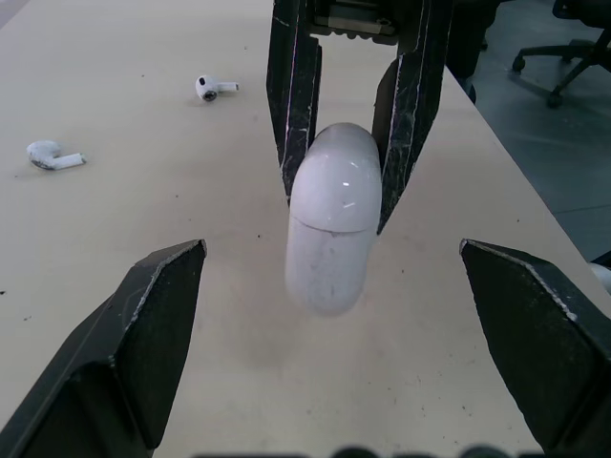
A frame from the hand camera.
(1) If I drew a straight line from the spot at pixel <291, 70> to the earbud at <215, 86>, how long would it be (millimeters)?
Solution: About 172mm.
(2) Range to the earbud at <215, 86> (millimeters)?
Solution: About 256mm.
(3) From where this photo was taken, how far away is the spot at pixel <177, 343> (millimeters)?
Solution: About 78mm.
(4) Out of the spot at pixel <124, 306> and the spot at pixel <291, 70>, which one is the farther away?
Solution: The spot at pixel <291, 70>.
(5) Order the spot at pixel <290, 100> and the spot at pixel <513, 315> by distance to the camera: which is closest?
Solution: The spot at pixel <513, 315>.
